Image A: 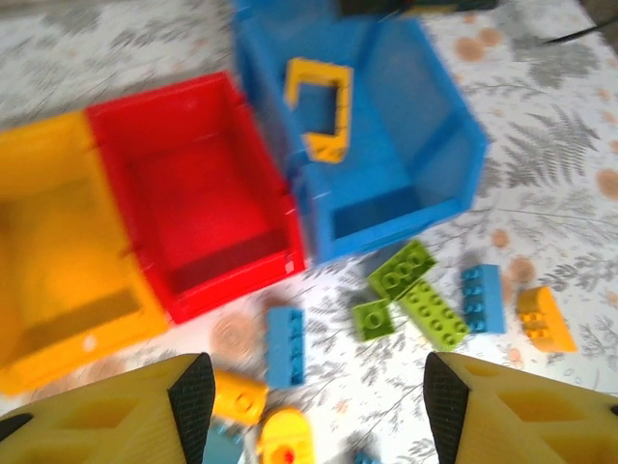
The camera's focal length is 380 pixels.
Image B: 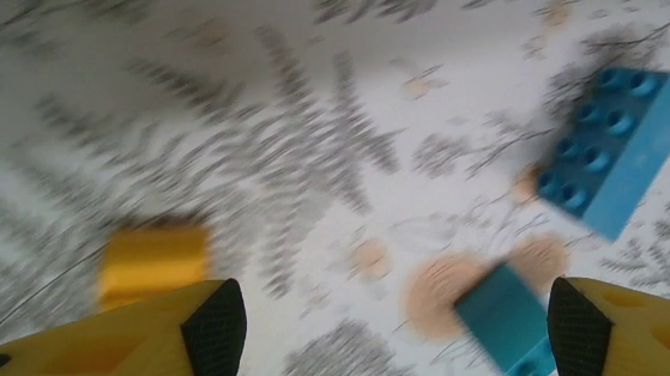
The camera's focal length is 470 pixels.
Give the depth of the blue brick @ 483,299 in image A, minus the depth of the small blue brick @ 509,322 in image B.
16.1 cm
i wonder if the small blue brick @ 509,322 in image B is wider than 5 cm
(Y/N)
N
